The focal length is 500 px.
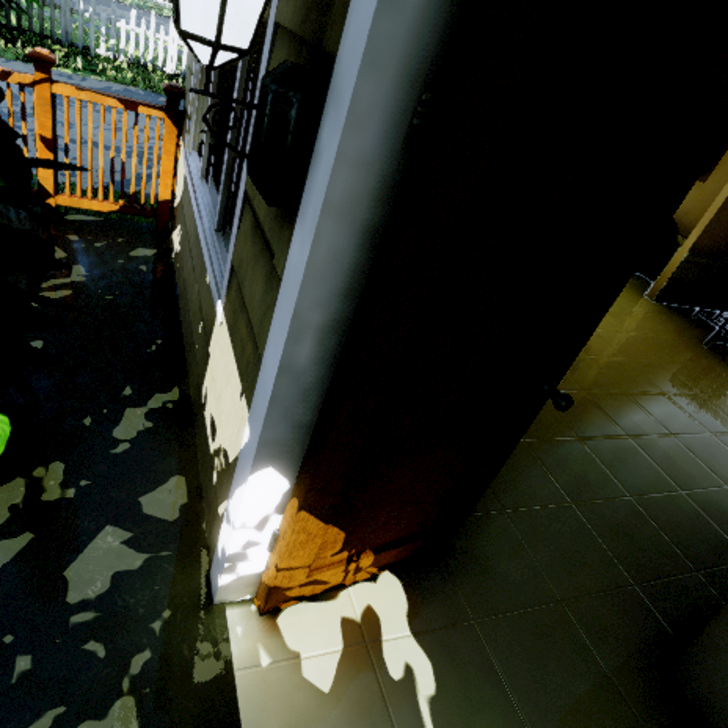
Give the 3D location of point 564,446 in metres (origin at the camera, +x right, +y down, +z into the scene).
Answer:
(1.31, 0.54, 3.34)

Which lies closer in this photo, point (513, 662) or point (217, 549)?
point (217, 549)

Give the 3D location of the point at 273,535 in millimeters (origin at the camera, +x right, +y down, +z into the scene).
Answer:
(-298, 561, 1629)

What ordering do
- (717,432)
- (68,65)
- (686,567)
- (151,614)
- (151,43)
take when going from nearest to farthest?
(151,614), (686,567), (717,432), (68,65), (151,43)

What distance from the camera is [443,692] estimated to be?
1.82 m

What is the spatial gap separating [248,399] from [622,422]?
10.8 feet

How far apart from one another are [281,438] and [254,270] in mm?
526

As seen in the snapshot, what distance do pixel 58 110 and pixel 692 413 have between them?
839cm

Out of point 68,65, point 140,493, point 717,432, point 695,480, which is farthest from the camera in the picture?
point 68,65

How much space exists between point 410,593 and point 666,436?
2777 mm

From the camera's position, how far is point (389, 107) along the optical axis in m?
0.92

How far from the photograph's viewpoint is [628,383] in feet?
14.6

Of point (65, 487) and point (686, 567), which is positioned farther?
point (686, 567)

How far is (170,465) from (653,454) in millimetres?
3234

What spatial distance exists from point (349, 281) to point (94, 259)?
2.94 meters

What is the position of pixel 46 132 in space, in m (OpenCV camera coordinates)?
(-2.14, -1.56, 3.31)

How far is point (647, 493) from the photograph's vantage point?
321cm

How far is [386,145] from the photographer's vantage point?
3.16ft

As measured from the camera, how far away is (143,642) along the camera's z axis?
1.63 m

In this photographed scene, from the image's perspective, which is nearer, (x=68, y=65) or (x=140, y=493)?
(x=140, y=493)

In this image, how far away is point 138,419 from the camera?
238 cm

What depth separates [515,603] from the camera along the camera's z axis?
7.31 feet

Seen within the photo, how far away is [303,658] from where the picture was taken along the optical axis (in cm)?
176
